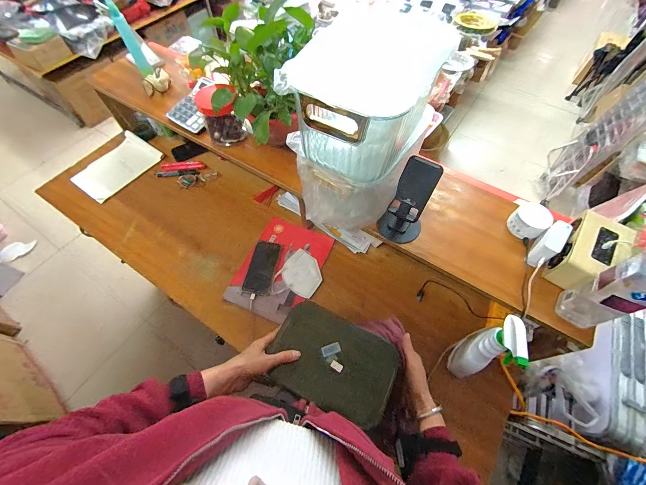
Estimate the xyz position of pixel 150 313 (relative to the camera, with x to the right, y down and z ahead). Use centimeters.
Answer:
(-96.6, 39.5, 158.5)

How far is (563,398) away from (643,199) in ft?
3.464

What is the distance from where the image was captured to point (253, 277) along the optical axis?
0.775 meters

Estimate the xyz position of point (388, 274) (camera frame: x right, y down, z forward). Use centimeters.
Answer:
(18.4, 8.9, 79.0)

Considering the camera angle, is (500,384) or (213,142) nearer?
(500,384)

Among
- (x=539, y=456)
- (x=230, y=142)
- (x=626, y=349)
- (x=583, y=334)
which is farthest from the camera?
(x=539, y=456)

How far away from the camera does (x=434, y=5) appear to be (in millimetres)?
2199

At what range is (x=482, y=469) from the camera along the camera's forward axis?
633mm

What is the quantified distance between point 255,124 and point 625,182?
2245 millimetres

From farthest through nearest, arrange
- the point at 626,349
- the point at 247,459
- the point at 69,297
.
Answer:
the point at 69,297 > the point at 626,349 > the point at 247,459

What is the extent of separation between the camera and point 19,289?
1.705 m

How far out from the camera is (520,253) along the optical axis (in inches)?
23.46

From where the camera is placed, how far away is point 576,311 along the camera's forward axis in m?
0.510

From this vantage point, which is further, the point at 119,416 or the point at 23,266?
the point at 23,266

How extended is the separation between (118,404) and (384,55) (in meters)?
1.812

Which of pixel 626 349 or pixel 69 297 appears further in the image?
pixel 69 297

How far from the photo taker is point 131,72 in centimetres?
95.1

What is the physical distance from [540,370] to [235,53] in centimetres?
118.2

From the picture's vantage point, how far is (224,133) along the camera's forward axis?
0.740 metres

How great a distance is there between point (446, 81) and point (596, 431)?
1.618 m

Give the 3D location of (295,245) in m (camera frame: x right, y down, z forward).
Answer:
(-0.079, 0.009, 0.829)

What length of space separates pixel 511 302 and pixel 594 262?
0.147 meters

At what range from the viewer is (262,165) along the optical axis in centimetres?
82.8
